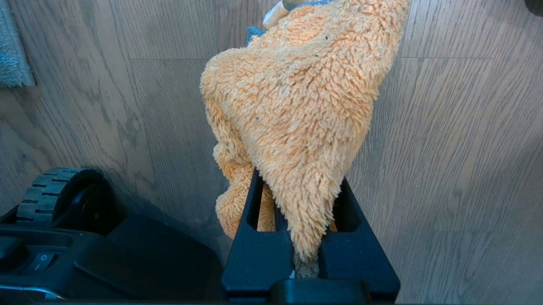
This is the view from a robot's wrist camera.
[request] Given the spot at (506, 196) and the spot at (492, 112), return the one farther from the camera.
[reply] The spot at (506, 196) is the more distant one.
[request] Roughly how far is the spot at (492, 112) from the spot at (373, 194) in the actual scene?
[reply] About 21.9 cm.
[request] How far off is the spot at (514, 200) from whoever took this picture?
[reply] Depth: 49.0 cm.
